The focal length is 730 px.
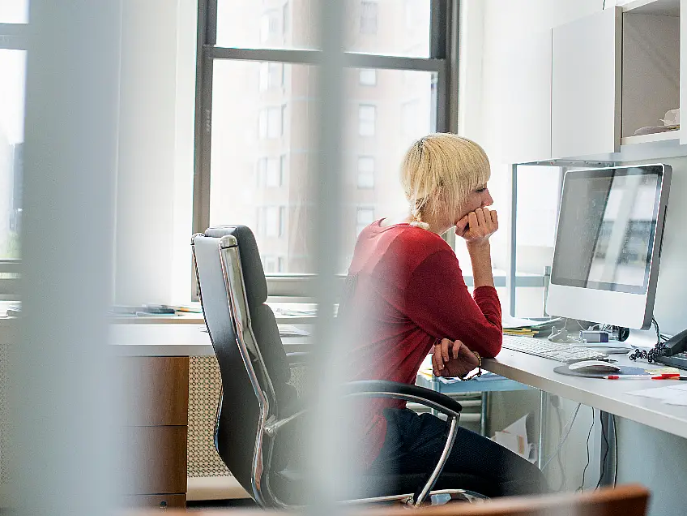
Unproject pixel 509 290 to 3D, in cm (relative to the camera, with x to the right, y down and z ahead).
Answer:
(56, 11, 244)

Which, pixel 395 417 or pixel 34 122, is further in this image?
pixel 395 417

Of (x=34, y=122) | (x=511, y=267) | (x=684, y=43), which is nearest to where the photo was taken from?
(x=34, y=122)

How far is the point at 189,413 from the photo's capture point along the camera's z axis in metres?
2.55

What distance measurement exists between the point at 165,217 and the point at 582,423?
243 cm

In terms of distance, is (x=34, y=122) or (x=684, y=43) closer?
(x=34, y=122)

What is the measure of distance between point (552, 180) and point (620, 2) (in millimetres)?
574

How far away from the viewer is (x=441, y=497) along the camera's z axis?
157 centimetres

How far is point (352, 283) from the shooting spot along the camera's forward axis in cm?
29

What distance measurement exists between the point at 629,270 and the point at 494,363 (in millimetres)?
447

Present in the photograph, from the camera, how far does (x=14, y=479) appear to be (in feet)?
0.72

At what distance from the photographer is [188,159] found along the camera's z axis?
0.51 metres

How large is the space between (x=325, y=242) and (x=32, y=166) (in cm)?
9

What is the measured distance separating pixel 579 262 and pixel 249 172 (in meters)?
1.88

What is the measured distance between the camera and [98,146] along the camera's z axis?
22cm

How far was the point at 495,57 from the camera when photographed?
2714 millimetres

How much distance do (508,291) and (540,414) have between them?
0.44 meters

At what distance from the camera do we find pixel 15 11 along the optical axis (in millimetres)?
217

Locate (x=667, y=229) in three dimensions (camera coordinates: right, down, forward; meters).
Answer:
(0.94, -0.08, 2.13)

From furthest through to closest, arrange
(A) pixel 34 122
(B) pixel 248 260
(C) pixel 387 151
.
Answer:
(B) pixel 248 260 → (C) pixel 387 151 → (A) pixel 34 122

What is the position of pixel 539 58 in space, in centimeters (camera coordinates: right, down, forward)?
(59, -60, 220)

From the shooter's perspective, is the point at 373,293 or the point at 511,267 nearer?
the point at 373,293

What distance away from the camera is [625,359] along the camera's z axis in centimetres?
174
